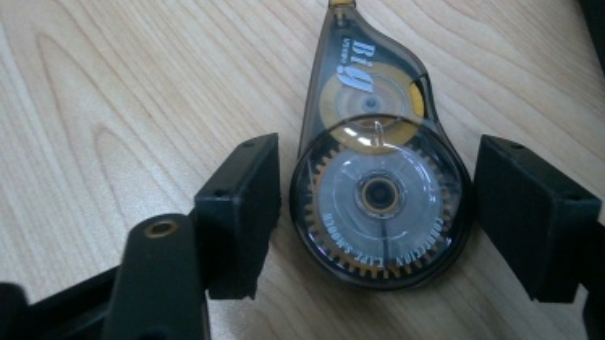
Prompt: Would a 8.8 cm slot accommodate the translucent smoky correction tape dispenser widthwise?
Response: yes

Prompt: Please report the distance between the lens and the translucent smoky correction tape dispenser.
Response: The translucent smoky correction tape dispenser appears at a camera distance of 8.2 cm.

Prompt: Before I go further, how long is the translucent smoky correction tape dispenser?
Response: At full length, the translucent smoky correction tape dispenser measures close to 6.3 cm.

